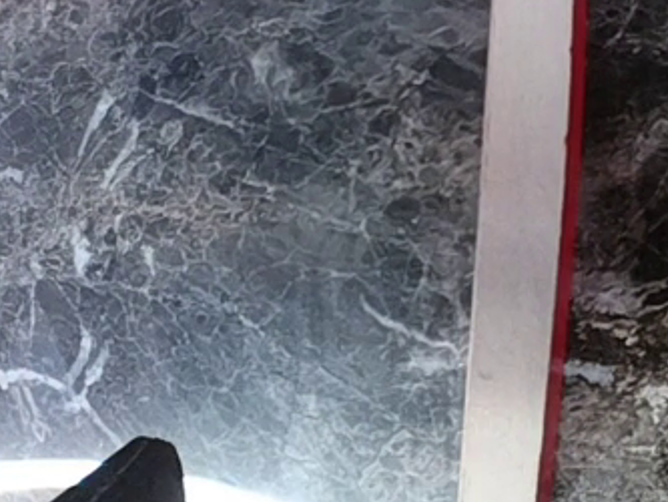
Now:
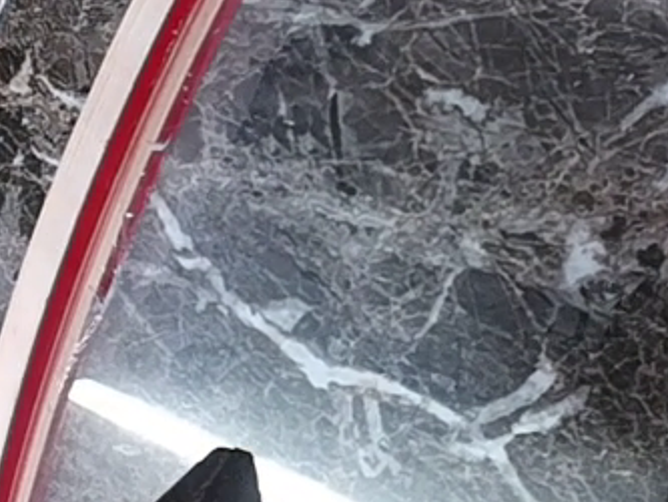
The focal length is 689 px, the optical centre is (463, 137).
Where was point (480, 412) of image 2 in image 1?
[68, 377]
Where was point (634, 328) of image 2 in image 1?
[115, 290]
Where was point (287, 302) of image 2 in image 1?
out of view
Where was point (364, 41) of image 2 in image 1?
out of view
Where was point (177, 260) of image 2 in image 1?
out of view
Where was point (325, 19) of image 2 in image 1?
out of view
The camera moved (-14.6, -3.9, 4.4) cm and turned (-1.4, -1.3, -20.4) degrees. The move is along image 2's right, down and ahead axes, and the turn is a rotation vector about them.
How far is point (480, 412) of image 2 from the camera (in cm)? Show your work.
Same point in image 1: (68, 377)
Lens distortion: too large to triangulate
Depth ≈ 14.9 cm
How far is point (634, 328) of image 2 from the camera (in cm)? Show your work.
Same point in image 1: (115, 290)
Lens distortion: too large to triangulate
Depth ≈ 14.3 cm
